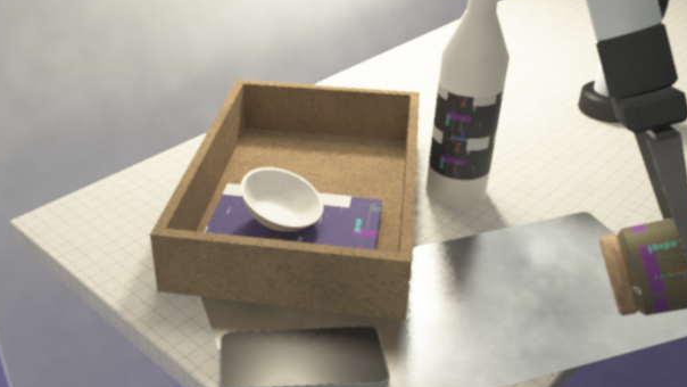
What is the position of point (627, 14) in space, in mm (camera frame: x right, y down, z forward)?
(224, -142, 591)

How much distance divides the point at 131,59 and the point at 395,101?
1.313ft

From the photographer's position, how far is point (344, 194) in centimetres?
91.3

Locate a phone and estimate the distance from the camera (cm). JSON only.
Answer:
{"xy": [301, 361], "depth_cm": 66.4}

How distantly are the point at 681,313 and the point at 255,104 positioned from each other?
0.593m

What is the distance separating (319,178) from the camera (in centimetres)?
94.3

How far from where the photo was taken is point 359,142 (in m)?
1.026

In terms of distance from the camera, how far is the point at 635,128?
588mm

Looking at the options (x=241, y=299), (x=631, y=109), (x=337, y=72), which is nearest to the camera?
(x=631, y=109)

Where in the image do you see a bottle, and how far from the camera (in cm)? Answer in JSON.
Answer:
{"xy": [470, 93], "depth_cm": 82.0}

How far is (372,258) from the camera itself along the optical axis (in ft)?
2.268

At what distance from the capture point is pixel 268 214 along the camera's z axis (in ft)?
2.675

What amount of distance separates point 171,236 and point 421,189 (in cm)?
35.9

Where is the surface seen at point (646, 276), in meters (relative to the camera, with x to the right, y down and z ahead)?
(0.250, 0.068, 0.621)

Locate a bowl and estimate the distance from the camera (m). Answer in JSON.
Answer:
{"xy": [281, 199], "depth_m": 0.843}

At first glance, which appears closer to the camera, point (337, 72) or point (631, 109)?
point (631, 109)

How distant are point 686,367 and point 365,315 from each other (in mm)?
1120

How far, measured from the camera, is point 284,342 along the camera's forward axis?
2.243 feet

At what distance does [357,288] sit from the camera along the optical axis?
713mm
